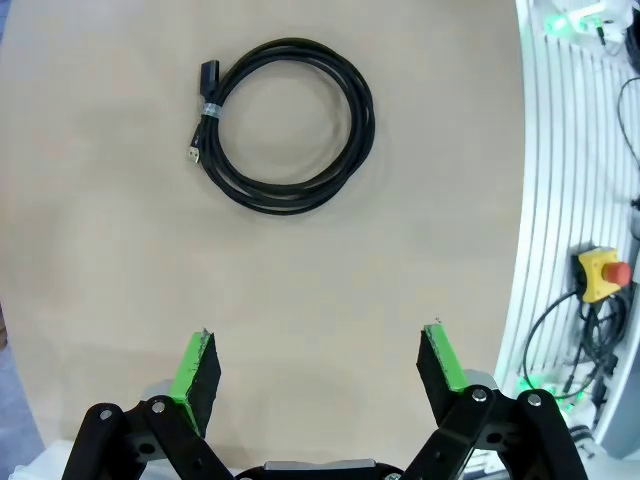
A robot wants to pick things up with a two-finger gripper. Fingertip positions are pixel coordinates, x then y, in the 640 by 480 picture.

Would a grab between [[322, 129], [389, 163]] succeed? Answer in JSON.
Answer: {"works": true}

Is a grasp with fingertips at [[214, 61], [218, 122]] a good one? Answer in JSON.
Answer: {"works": false, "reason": "finger_hits_object"}

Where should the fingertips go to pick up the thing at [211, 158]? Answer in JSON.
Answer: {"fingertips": [[179, 138], [232, 130]]}

